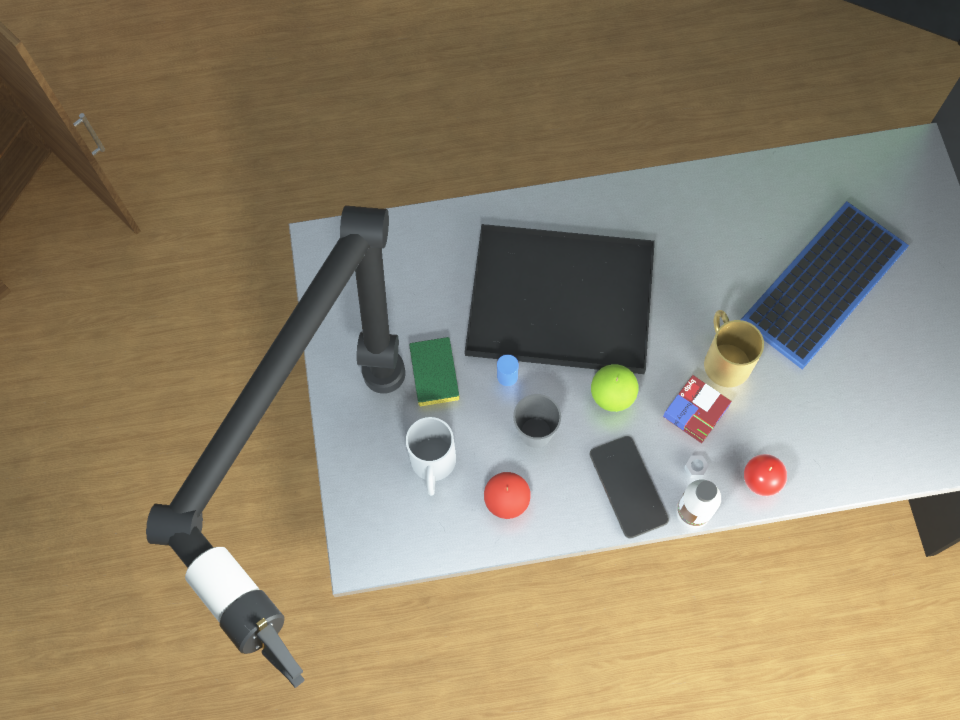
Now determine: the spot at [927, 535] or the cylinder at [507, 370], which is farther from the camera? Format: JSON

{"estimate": "spot at [927, 535]"}

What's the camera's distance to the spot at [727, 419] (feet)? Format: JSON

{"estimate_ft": 6.1}

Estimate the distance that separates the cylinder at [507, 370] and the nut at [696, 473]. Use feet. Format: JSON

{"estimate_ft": 1.1}

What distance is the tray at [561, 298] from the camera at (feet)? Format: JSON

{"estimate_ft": 6.3}

